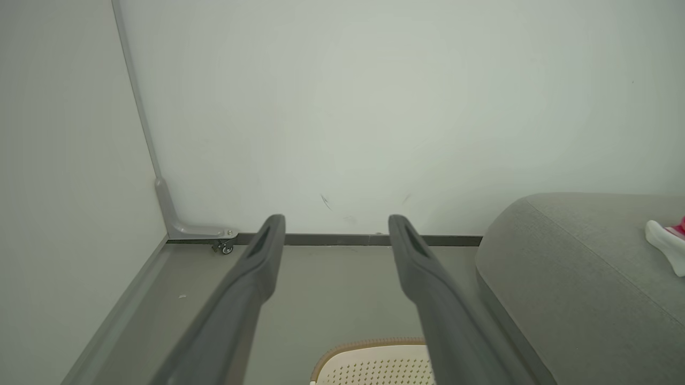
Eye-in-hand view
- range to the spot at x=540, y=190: 35.9 inches
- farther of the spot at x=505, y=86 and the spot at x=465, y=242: The spot at x=465, y=242
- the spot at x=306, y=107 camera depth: 28.3 inches
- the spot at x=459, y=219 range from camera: 37.7 inches
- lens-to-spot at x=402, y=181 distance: 33.7 inches
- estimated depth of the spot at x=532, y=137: 31.8 inches
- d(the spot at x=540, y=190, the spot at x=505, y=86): 16.5 inches
